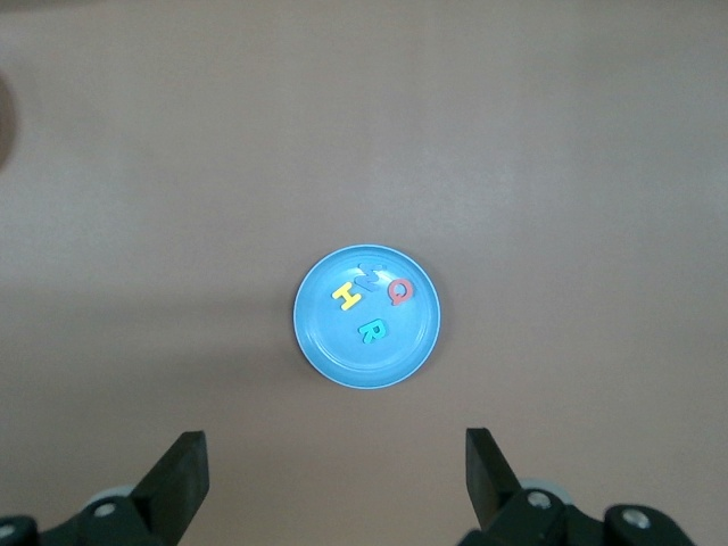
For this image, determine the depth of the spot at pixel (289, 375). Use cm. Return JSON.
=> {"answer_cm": 62.5}
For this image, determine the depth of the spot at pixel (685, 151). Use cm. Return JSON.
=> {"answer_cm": 60.0}
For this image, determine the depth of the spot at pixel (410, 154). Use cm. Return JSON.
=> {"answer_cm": 60.3}
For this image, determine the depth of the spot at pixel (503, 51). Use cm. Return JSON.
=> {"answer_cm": 59.2}
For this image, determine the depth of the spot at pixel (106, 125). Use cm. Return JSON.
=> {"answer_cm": 60.2}
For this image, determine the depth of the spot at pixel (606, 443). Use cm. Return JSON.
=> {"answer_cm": 62.9}
